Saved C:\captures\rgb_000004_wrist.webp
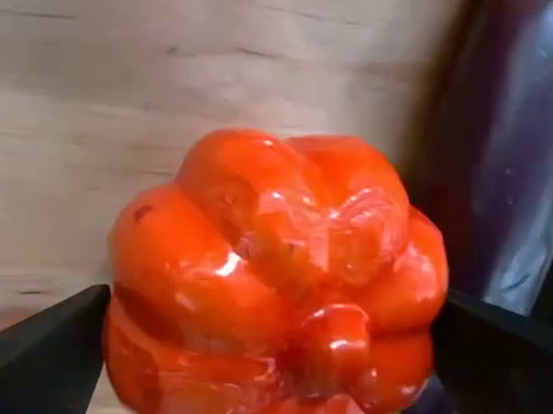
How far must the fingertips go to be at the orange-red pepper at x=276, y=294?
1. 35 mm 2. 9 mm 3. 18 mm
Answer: 1.
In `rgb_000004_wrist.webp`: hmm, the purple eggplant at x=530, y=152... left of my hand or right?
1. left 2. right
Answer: 2.
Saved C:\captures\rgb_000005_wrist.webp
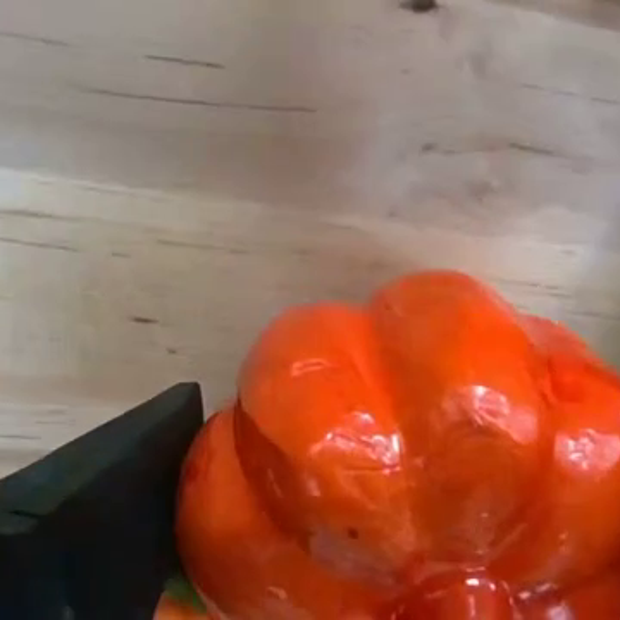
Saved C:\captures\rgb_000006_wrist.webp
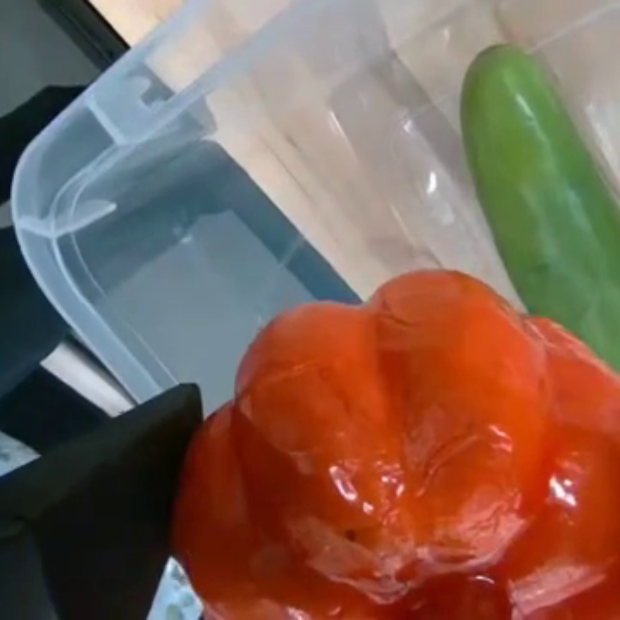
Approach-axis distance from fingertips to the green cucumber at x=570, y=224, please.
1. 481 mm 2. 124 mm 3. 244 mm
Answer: 2.
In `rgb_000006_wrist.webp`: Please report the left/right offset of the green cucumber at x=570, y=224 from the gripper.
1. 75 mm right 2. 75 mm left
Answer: 1.
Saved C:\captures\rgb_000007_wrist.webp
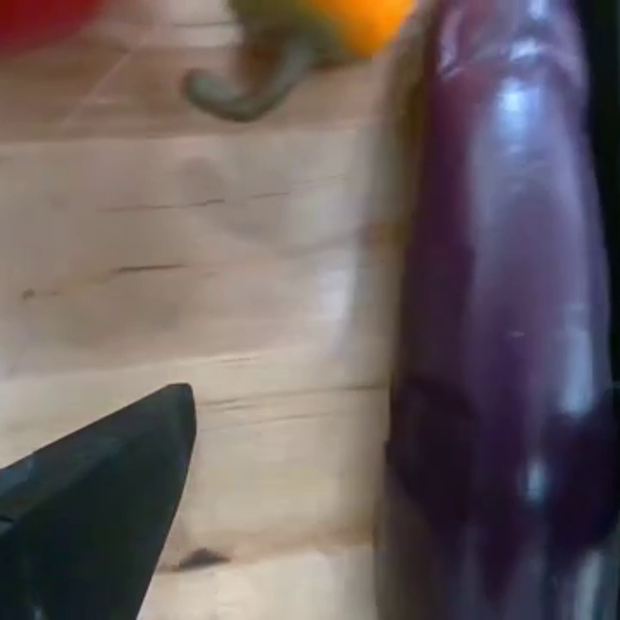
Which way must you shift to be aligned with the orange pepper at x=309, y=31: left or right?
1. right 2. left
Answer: 2.
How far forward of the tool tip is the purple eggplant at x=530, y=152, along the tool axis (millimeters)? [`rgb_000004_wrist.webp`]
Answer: 18 mm
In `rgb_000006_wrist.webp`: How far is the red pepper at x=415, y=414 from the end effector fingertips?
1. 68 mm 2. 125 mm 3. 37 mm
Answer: 3.
